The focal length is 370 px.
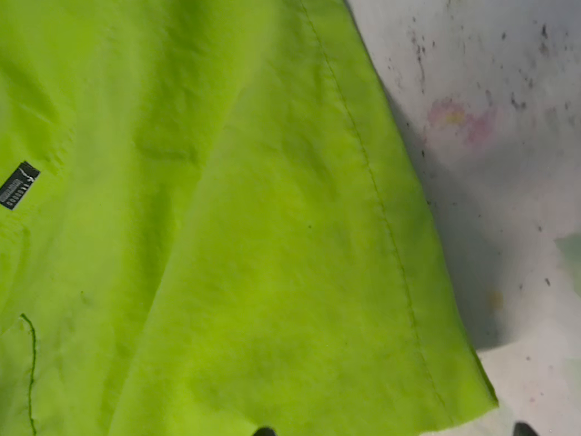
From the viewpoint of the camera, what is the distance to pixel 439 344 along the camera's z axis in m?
0.13

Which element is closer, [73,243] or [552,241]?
[552,241]

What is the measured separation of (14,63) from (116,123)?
0.08 m

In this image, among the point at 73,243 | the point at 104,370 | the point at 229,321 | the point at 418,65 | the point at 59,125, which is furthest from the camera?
the point at 59,125

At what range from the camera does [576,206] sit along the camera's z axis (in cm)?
11.8

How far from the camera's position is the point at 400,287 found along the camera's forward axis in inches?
5.54

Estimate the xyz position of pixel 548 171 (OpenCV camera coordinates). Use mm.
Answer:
(97, -17, 123)

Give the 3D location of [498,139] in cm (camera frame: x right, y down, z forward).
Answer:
(8.1, -2.9, 13.3)

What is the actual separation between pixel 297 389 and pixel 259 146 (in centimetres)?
9.7

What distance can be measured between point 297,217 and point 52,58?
157 millimetres

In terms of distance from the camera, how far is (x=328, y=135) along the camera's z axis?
16.0 cm

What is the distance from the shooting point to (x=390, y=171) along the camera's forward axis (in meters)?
0.15

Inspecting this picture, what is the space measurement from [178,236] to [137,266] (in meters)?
0.02

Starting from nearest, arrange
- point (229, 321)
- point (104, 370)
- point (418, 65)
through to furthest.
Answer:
point (418, 65)
point (229, 321)
point (104, 370)

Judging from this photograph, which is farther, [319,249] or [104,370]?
[104,370]

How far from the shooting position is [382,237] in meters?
0.15

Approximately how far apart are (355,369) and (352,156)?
0.08m

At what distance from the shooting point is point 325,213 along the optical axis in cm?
15.8

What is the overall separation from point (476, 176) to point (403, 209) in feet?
0.11

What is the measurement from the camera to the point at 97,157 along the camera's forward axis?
20.9 centimetres

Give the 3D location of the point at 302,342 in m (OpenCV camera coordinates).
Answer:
(0.007, 0.050, 0.162)

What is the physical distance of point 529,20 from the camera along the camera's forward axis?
12.4 centimetres
